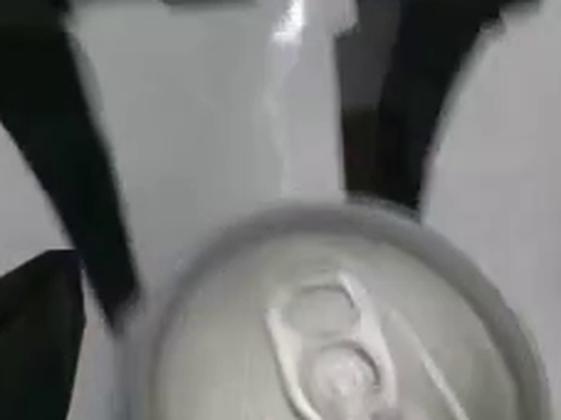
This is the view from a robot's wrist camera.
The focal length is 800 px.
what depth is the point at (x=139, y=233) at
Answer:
approx. 0.250 meters
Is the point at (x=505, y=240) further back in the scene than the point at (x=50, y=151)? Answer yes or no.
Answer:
yes
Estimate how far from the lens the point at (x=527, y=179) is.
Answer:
approx. 0.279 meters
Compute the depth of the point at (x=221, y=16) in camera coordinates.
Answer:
approx. 0.304 meters
